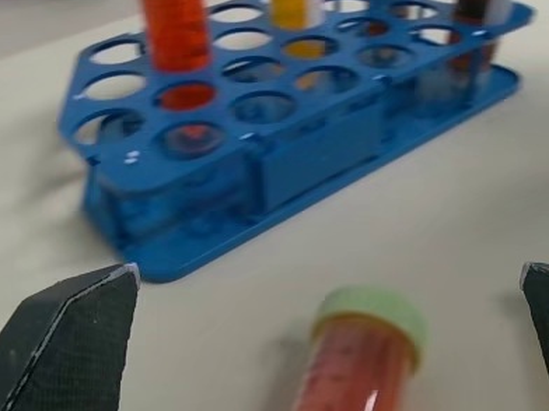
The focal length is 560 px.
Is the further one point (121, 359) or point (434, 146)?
point (434, 146)

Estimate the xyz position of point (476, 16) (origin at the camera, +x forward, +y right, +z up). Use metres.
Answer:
(0.276, 0.100, 0.094)

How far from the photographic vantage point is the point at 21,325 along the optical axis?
7.1cm

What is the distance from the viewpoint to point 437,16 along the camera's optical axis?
29.2cm

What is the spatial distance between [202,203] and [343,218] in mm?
61

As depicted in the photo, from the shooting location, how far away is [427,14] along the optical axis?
300mm

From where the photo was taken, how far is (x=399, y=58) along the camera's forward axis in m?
0.258

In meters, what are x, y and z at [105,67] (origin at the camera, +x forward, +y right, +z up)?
(0.268, -0.080, 0.066)

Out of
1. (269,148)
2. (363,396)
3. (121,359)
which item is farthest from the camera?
(269,148)

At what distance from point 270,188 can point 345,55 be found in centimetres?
7.6

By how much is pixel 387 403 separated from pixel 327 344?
0.075 feet

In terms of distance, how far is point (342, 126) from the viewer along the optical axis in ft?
0.780

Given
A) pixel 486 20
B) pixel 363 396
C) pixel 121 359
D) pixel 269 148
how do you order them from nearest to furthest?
pixel 121 359
pixel 363 396
pixel 269 148
pixel 486 20

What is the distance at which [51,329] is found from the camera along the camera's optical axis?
6.9 centimetres

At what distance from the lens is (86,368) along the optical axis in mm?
76

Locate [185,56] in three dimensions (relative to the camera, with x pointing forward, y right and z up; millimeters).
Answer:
(256, -40, 68)

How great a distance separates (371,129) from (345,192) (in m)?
0.031

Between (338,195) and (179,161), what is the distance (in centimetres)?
8.2

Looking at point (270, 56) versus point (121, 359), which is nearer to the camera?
point (121, 359)

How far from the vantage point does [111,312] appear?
87 millimetres

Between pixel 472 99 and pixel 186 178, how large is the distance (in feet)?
0.573

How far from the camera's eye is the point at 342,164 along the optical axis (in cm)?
25.2

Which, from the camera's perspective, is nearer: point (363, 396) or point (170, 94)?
point (363, 396)
